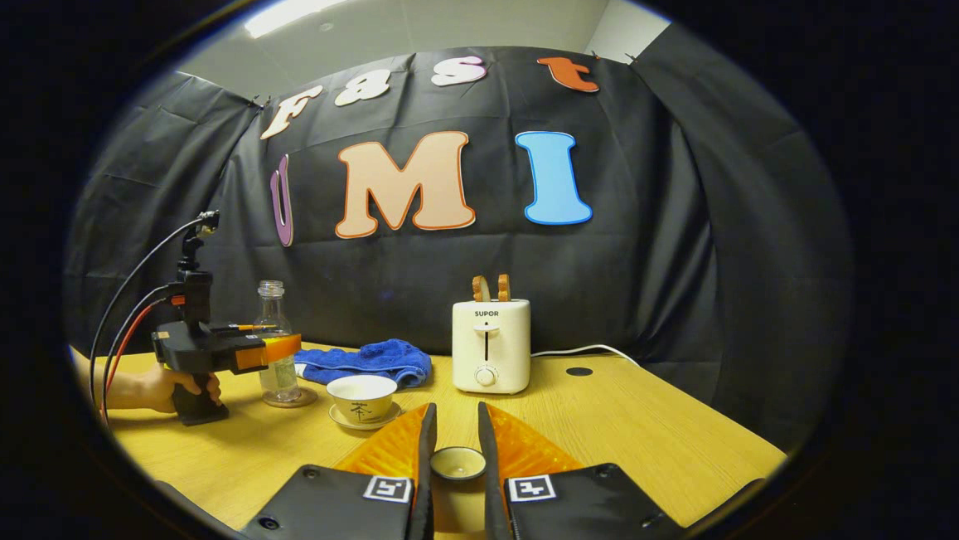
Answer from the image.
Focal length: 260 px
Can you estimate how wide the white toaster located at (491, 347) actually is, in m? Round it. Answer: 0.13 m
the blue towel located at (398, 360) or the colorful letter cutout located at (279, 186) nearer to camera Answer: The blue towel, I think.
